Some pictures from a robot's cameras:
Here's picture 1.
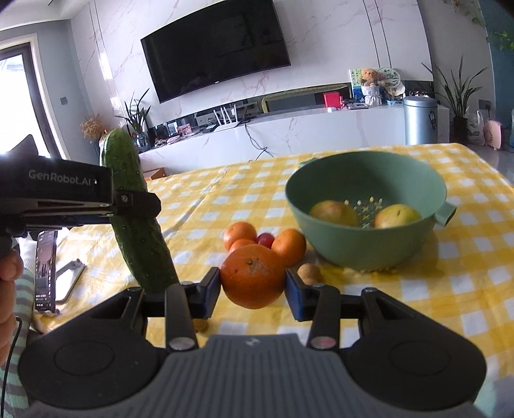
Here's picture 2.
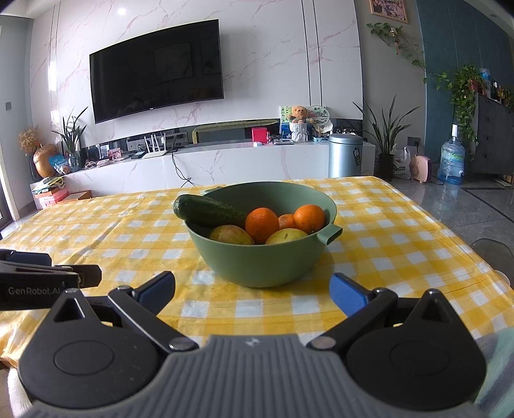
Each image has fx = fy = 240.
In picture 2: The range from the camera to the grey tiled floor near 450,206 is 134.3 centimetres.
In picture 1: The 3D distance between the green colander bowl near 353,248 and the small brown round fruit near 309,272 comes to 5.7 centimetres.
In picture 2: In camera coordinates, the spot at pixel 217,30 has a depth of 142.4 centimetres.
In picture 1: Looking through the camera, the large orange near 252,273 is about 11.5 centimetres away.
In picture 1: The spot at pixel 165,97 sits 187.5 centimetres from the camera.
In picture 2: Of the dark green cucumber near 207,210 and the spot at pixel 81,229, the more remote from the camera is the spot at pixel 81,229.
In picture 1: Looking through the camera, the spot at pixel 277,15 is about 130.6 centimetres away.
